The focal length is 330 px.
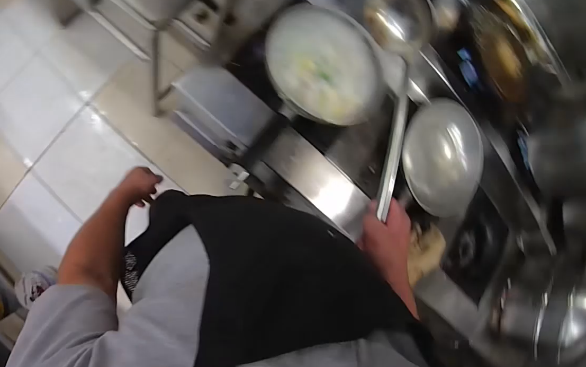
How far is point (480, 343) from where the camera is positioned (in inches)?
39.05

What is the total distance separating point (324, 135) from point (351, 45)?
0.736 ft

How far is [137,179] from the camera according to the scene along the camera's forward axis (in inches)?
22.78

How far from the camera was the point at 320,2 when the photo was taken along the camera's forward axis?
80.4 cm

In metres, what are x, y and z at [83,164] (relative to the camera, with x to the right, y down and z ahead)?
(-0.829, -0.055, 1.108)

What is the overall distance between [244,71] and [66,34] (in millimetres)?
1149

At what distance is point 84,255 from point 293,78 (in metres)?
0.516

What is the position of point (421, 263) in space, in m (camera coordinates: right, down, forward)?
(0.346, 0.218, 0.806)

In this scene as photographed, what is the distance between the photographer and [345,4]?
809mm

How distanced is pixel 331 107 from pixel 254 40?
232mm

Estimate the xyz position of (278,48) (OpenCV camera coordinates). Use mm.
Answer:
(-26, -281, 643)

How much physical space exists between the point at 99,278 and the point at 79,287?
0.207 feet

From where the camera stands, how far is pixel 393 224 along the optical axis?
1.589ft

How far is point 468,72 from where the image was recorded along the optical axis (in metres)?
0.889

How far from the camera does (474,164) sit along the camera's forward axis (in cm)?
82.8

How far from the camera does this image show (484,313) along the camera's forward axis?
98.8cm

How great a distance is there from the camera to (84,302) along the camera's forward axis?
245 millimetres
